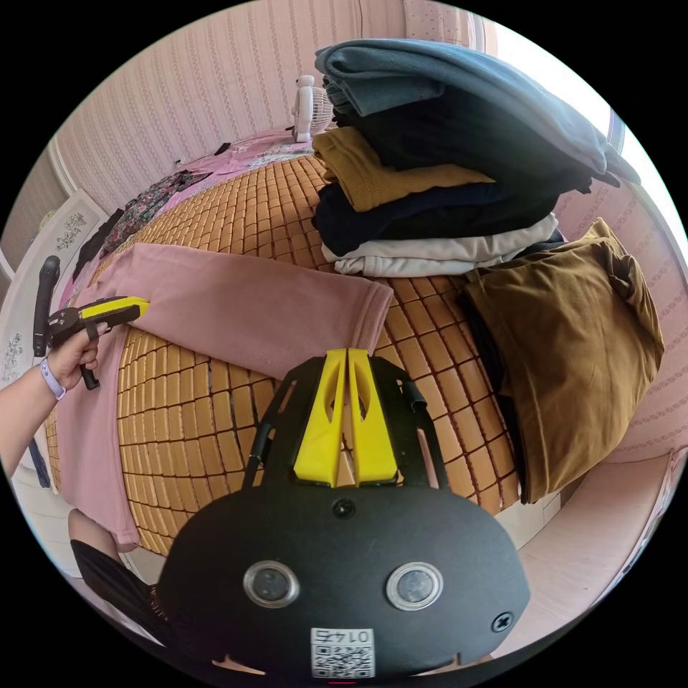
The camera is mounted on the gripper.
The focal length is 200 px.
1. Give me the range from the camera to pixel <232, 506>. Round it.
4cm
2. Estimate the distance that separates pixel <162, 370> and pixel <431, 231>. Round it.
38cm
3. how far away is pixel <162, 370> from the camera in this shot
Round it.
22cm
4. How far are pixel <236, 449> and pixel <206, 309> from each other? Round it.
18cm
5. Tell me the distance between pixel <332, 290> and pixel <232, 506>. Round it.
21cm
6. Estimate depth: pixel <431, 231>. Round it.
18cm
